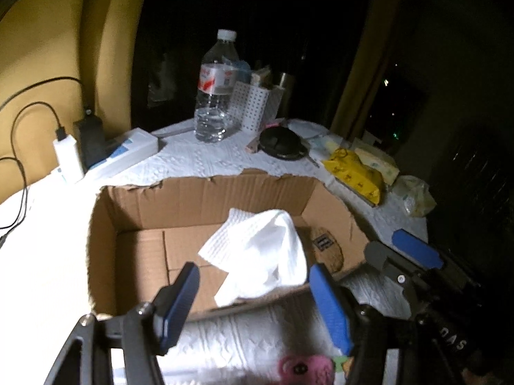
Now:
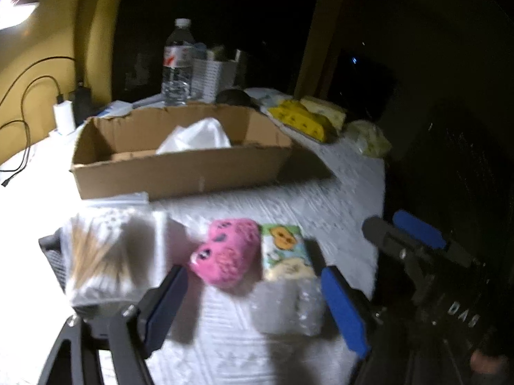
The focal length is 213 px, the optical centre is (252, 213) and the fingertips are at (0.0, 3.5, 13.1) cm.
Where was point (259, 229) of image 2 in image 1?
[333, 366]
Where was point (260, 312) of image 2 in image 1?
out of view
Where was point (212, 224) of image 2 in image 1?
[285, 363]
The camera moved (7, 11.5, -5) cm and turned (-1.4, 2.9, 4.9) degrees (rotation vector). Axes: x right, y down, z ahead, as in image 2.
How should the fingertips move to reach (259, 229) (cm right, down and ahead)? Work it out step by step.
Match in image 1: (333, 366)
Lens distortion: too large to triangulate
Estimated depth ~ 20.5 cm
Right of the camera = (x - centre x) * depth / focal length = (259 - 252) * 20.5 / 213 = 0.7 cm
Down from the camera = (y - centre y) * depth / focal length = (229 - 213) * 20.5 / 213 = 1.5 cm
Offset = (right, down, depth) - fingertips = (0.7, 1.5, 20.5) - (0.0, 3.5, 13.1) = (0.7, -2.0, 7.4) cm
Would the fingertips close on that exact spot? no
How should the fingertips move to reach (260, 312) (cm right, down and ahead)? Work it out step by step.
Match in image 1: out of view, so can't triangulate
Estimated depth ~ 13.4 cm
Right of the camera ~ 0.5 cm
Down from the camera ~ 6.8 cm
Offset = (right, down, depth) - fingertips = (0.5, 6.8, 13.4) - (0.0, 3.5, 13.1) = (0.5, 3.3, 0.3) cm
Would the fingertips close on that exact spot? no
